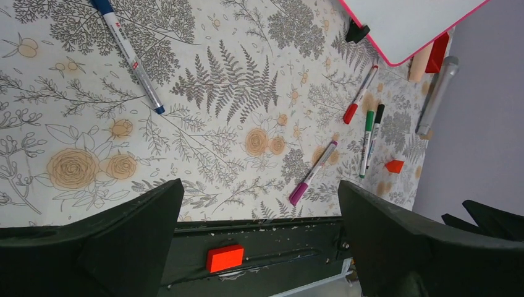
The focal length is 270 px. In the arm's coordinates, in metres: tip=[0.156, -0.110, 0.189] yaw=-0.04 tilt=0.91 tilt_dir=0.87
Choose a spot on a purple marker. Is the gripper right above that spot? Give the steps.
Purple marker: pixel (303, 185)
Where the gripper would land: (156, 142)
Gap right in the image ≈ 0.230 m
Gap up in the image ≈ -0.097 m
Image right, in the arm's axes = (cos(yaw), sin(yaw)) = (cos(-0.04), sin(-0.04)) = (0.999, -0.040)
Image up, in the arm's axes = (-sin(yaw), cos(yaw)) = (0.040, 0.999)
Move = gap right × image right + gap up × image up = 0.230 × (0.999, -0.040) + (-0.097) × (0.040, 0.999) = (0.226, -0.106) m
New position = tip + move = (0.156, -0.110) + (0.226, -0.106) = (0.382, -0.216) m
Length of the move = √(0.226² + (-0.106)²) = 0.250 m
Lined up (within 0.02 m)? 0.250 ≥ 0.02, so no
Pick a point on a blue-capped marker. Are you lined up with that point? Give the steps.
Blue-capped marker: pixel (135, 63)
Where the gripper would land: (156, 142)
Gap right in the image ≈ -0.017 m
Gap up in the image ≈ 0.080 m
Image right, in the arm's axes = (cos(yaw), sin(yaw)) = (cos(-0.04), sin(-0.04)) = (0.999, -0.040)
Image up, in the arm's axes = (-sin(yaw), cos(yaw)) = (0.040, 0.999)
Move = gap right × image right + gap up × image up = -0.017 × (0.999, -0.040) + 0.080 × (0.040, 0.999) = (-0.014, 0.081) m
New position = tip + move = (0.156, -0.110) + (-0.014, 0.081) = (0.142, -0.029) m
Length of the move = √((-0.014)² + 0.081²) = 0.082 m
Lined up (within 0.02 m)? 0.082 ≥ 0.02, so no
